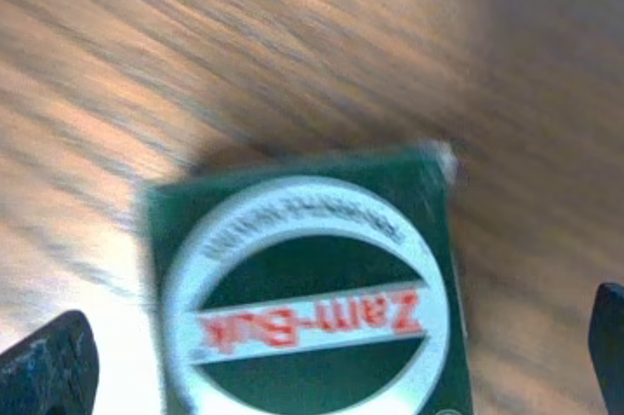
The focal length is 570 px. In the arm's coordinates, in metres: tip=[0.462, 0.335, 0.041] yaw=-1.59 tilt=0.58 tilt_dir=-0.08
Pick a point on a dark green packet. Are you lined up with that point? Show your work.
Dark green packet: pixel (313, 334)
Going straight down, the gripper lands at: (321, 333)
Error right in the picture ≈ -0.002 m
Error up in the picture ≈ 0.000 m
Picture right, in the arm's axes = (cos(yaw), sin(yaw)) = (cos(-1.59), sin(-1.59)) = (-0.019, -1.000)
Picture up, in the arm's axes = (-sin(yaw), cos(yaw)) = (1.000, -0.019)
Move = error right * picture right + error up * picture up = -0.002 * (-0.019, -1.000) + 0.000 * (1.000, -0.019) = (0.000, 0.002) m
Target = tip + move = (0.462, 0.335) + (0.000, 0.002) = (0.462, 0.337) m
Length of the move = sqrt(0.000^2 + 0.002^2) = 0.002 m
Lined up (within 0.02 m)? 0.002 < 0.02, so yes
